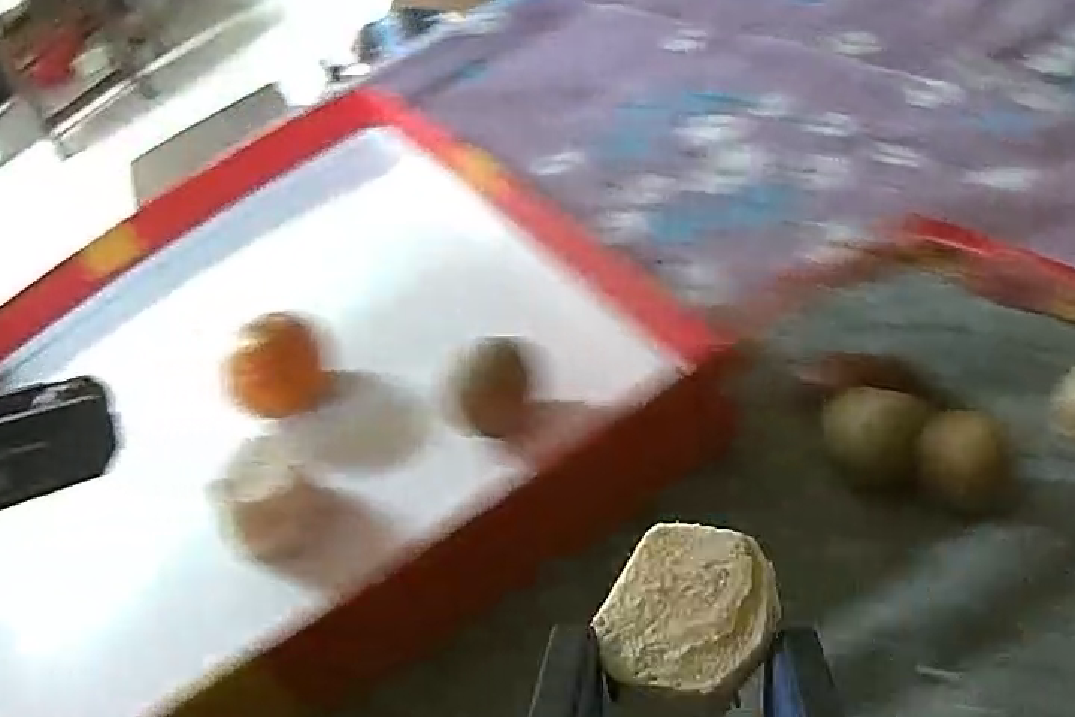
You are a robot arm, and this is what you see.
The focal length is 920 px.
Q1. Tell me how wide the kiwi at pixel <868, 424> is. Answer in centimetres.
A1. About 2.2 cm.

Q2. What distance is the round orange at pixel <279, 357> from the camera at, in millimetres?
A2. About 243 mm.

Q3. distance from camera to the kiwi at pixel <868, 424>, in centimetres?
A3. About 20.1 cm.

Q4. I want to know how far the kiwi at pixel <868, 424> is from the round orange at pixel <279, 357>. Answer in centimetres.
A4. About 16.0 cm.

